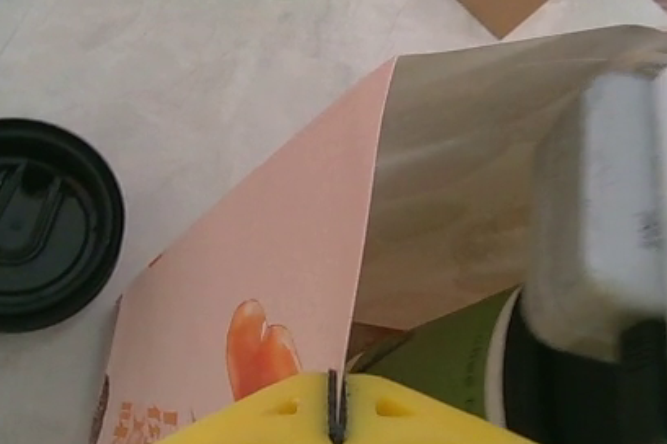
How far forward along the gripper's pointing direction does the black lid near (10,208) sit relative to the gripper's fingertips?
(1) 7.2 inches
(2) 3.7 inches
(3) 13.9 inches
1

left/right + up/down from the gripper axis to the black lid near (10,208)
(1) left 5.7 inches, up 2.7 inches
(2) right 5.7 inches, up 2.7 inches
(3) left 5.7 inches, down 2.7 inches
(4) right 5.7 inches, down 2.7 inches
3

